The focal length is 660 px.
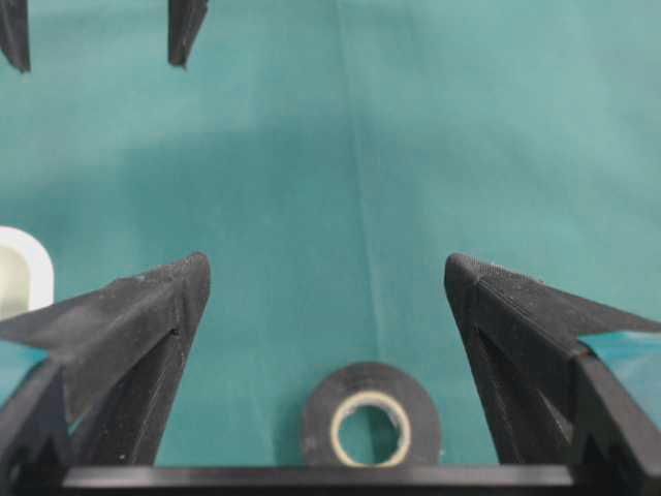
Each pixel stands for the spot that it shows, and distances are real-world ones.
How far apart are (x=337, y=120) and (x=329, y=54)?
0.05 meters

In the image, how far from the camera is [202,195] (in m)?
0.38

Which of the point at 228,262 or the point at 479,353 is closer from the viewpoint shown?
the point at 479,353

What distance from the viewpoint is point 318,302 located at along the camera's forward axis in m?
0.36

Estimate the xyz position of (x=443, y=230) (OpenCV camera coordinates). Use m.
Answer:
(0.070, -0.007, 0.374)

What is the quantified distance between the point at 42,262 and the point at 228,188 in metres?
0.11

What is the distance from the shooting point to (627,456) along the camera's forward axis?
0.286 feet

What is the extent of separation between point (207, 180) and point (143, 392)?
26.5 cm

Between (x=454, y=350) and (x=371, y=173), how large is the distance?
0.12 meters

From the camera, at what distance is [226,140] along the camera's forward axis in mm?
399

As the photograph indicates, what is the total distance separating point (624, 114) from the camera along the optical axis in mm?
409

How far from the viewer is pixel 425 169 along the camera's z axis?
0.39 meters

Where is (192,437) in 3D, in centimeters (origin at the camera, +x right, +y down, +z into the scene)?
(-6.3, 9.6, 32.5)

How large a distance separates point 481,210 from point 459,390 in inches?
4.19

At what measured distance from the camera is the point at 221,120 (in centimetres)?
40.5

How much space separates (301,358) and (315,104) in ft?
0.53

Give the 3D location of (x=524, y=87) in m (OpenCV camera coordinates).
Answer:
(0.129, -0.099, 0.417)

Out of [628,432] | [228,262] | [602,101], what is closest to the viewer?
[628,432]

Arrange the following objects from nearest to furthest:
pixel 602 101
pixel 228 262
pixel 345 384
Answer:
pixel 345 384 → pixel 228 262 → pixel 602 101

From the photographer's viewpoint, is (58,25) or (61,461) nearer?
(61,461)

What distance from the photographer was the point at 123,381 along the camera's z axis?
13.4cm

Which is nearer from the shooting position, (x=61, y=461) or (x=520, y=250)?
(x=61, y=461)

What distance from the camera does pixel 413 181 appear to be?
0.39m
